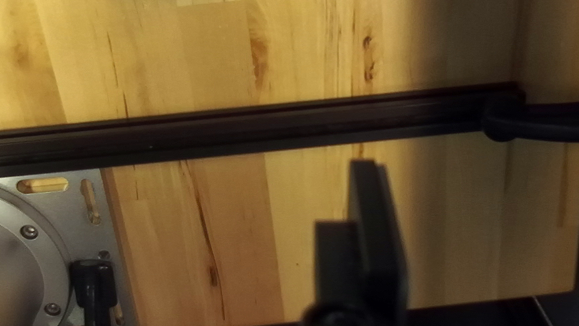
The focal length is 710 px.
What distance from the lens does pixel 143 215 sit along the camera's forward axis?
417mm

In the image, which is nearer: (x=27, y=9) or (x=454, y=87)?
(x=27, y=9)

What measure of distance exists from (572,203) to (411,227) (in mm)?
100

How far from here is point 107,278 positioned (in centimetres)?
42.6

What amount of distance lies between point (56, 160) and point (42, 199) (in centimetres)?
3.3

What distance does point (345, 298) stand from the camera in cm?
10.8

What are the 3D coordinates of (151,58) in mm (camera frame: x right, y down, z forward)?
(-73, -55, 380)

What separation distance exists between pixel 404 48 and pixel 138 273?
0.209 meters

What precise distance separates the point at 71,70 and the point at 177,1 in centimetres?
6.9

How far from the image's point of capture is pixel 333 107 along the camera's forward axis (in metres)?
0.392

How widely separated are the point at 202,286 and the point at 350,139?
0.446 ft

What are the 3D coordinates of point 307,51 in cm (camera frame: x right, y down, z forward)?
(1.0, -5.9, 38.3)

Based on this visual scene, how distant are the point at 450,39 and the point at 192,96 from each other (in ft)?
0.468

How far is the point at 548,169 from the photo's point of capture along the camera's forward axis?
0.422 meters

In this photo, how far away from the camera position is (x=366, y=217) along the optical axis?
0.121m

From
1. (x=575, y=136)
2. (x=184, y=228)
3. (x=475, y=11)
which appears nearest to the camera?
(x=575, y=136)

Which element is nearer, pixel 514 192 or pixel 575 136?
pixel 575 136

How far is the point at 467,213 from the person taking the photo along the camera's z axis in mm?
432

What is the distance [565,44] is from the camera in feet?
1.274

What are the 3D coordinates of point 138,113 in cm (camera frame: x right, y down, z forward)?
(-8.3, -2.7, 39.3)

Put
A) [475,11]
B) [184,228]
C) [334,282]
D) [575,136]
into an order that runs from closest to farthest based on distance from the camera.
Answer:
[334,282] < [575,136] < [475,11] < [184,228]

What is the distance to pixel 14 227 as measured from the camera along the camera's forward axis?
1.325ft

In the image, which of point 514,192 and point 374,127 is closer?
point 374,127
